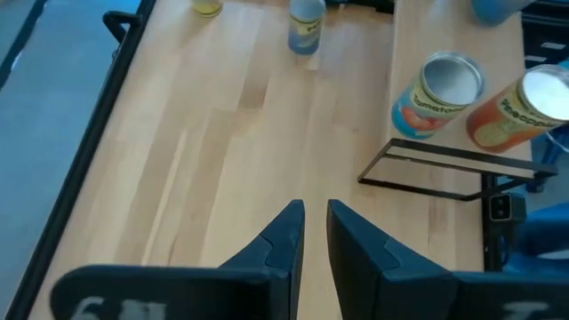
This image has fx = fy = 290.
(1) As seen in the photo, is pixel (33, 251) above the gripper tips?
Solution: no
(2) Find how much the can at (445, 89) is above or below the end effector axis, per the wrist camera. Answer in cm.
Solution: 2.5 up
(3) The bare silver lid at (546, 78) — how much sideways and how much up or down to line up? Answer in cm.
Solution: 27.7 to the right, 3.6 up
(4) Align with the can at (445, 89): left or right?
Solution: right
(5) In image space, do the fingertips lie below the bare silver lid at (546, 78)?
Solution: yes
